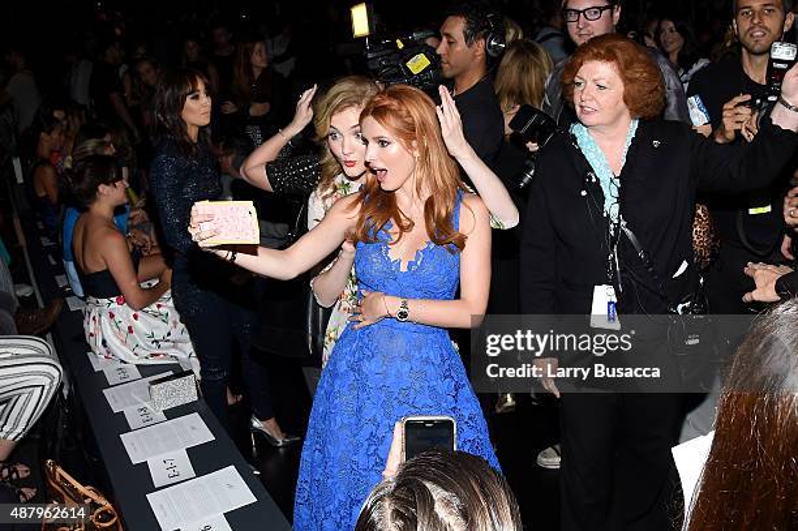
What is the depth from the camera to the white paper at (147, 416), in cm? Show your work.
Opposite edges: (127, 422), (162, 410)
Real size across the view: about 13.9 cm
Apparent size = sqrt((162 - 127)^2 + (422 - 410)^2) = 37 px
Focal length: about 850 px
Depth = focal length * real size / apparent size = 850 * 13.9 / 37 = 319.3 cm
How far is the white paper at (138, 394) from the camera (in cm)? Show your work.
Opposite edges: (104, 395), (173, 374)
Real size across the view: about 29.1 cm
Apparent size = sqrt((173 - 104)^2 + (395 - 374)^2) = 72 px
Depth = focal length * real size / apparent size = 850 * 29.1 / 72 = 343.5 cm
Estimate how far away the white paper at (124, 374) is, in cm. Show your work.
Opposite edges: (105, 377), (137, 368)
Real size across the view: about 14.5 cm
Apparent size = sqrt((137 - 105)^2 + (377 - 368)^2) = 33 px
Depth = focal length * real size / apparent size = 850 * 14.5 / 33 = 373.5 cm
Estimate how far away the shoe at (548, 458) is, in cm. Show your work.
Opposite edges: (555, 444), (555, 469)
Real size across the view: about 10.8 cm
Apparent size = 469 - 444 = 25 px
Depth = focal length * real size / apparent size = 850 * 10.8 / 25 = 367.2 cm
